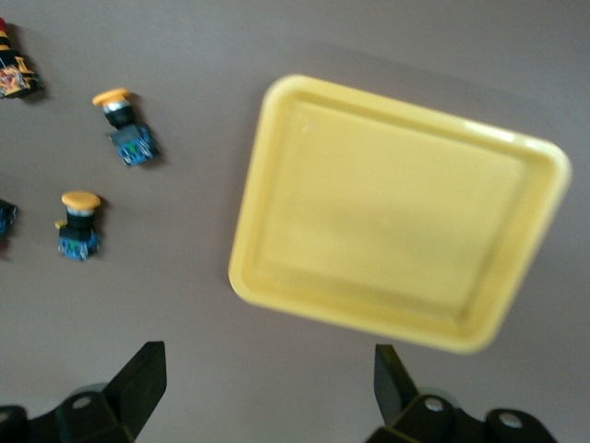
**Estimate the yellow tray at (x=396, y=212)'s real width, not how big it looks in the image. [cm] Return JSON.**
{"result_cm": 33.5}

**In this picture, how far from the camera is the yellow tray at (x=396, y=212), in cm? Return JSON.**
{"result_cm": 42.3}

